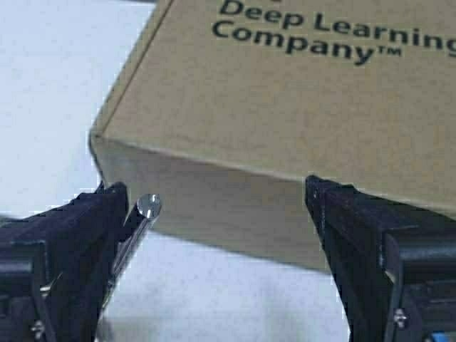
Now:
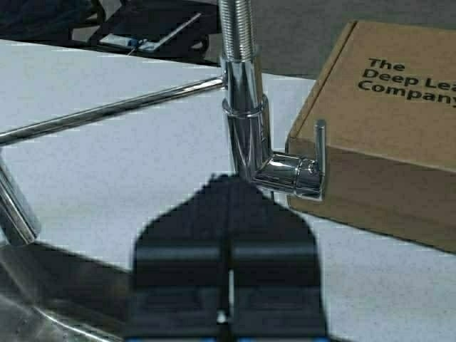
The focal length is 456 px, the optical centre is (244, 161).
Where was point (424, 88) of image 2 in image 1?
[312, 32]
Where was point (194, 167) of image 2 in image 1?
out of view
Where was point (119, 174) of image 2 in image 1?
out of view
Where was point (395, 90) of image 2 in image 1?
[269, 36]
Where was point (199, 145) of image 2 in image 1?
out of view
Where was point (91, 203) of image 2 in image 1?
out of view
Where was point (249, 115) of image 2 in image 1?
out of view
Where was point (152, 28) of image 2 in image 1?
out of view
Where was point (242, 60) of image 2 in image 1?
out of view
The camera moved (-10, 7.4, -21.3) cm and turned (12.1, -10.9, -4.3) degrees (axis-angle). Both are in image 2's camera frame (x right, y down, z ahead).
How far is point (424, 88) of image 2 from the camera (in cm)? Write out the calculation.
Match in image 1: (312, 32)
Lens distortion: small
With the camera's turn undone = (312, 32) rotated by (-12.1, 10.9, 4.3) degrees = (407, 137)
Parallax in y = 137 - 88 = 49 px
Pixels from centre = 137 - 161 = -24 px
Depth = (focal length × move down - pixels from centre × move ahead) / parallax = (456 × 7.4 - (-24) × (-21.3)) / 49 = (3374.4 - 511.2) / 49 = 2863.2 / 49 = 58.4 cm
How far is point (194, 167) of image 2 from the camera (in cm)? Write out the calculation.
Match in image 1: out of view, so can't triangulate
Depth ≈ 69.6 cm
